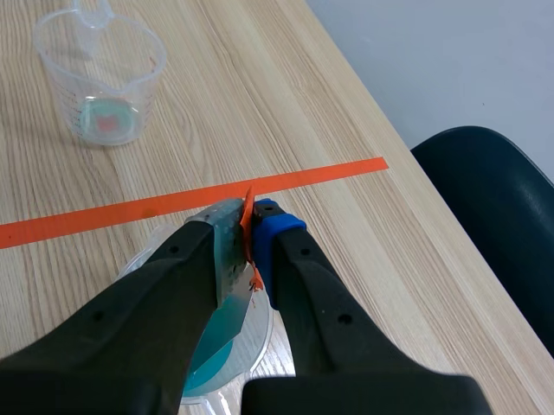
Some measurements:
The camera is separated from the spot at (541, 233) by 44.0 cm.
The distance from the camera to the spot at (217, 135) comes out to 38.1 cm.
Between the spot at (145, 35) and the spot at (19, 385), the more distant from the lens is the spot at (145, 35).
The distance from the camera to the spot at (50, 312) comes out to 23.9 cm.
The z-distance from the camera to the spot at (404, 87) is 97.3 cm.
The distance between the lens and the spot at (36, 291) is 24.2 cm.
